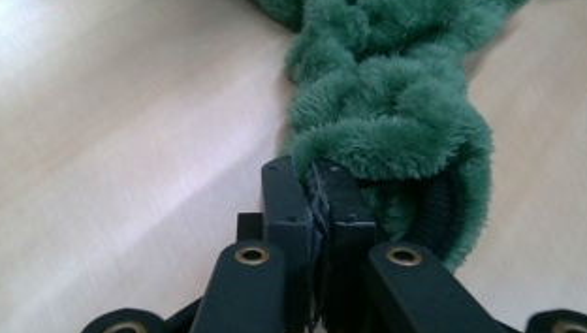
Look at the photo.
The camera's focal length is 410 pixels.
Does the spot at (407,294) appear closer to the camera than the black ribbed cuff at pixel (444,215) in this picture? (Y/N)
Y
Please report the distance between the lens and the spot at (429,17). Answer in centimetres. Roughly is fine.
The depth is 17 centimetres.
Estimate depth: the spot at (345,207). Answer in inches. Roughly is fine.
3 inches or so.
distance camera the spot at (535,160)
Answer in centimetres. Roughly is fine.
About 18 centimetres.
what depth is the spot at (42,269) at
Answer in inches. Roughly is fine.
Maybe 5 inches.
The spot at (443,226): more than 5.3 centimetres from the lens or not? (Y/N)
Y
